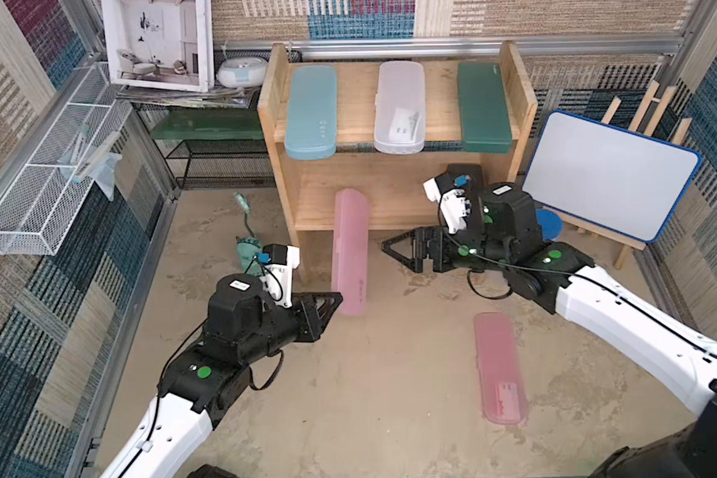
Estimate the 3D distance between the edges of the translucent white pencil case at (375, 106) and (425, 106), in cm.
7.6
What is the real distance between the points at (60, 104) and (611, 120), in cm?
104.1
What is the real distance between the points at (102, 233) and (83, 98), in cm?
27.5
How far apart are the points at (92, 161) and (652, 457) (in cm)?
92.4
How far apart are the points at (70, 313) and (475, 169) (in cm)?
81.6
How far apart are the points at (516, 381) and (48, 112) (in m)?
0.974
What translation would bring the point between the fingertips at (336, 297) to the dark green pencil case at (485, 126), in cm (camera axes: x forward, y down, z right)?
-5.4, -26.4, 22.8
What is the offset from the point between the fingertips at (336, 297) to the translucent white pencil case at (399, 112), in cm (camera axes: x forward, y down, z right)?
-4.9, -28.7, 10.0
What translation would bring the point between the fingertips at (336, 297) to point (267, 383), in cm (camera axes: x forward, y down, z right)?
-10.2, 10.4, -8.7
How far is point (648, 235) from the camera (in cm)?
99.1
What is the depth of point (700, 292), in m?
0.962
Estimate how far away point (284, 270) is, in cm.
68.3
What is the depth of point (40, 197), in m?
0.741
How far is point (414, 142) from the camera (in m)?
0.668
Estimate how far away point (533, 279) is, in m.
0.578
